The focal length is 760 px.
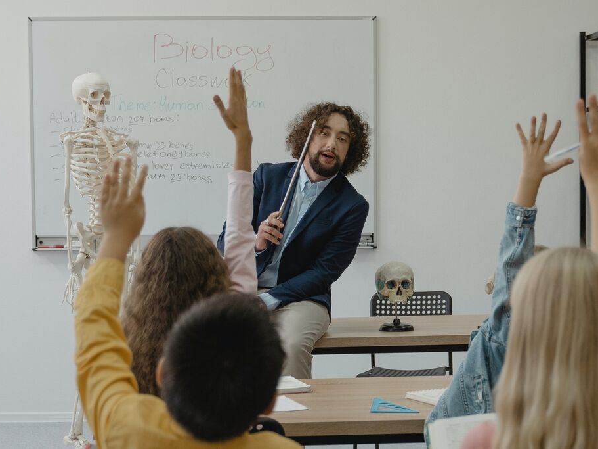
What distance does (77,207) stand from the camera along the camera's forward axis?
4.32 m

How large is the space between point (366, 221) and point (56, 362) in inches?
77.5

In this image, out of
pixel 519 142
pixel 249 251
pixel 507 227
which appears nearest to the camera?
pixel 507 227

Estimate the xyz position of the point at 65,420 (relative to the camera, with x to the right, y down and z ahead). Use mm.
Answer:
(-1357, 1136, 4418)

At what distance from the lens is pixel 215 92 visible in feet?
14.1

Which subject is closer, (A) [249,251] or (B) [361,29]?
(A) [249,251]

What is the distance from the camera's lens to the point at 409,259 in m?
4.37

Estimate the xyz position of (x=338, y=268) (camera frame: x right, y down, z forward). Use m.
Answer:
(0.17, 0.19, 3.20)

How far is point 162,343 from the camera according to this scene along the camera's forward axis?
1550 mm

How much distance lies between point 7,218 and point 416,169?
235cm

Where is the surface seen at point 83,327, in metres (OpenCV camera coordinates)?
(-0.31, 0.15, 1.10)

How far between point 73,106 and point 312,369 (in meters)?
2.05

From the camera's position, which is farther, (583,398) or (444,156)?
(444,156)

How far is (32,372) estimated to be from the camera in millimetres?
4401

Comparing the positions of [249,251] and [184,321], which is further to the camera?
[249,251]

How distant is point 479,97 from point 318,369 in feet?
6.01

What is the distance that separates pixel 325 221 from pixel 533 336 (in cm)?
223

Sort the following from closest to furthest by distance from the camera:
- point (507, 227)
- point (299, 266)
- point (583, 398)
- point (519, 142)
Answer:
1. point (583, 398)
2. point (507, 227)
3. point (299, 266)
4. point (519, 142)

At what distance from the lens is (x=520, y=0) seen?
432 cm

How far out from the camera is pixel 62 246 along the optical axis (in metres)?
4.33

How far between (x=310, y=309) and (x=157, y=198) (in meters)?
1.65

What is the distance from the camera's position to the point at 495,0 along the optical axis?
4.32 meters

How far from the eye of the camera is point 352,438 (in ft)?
6.45
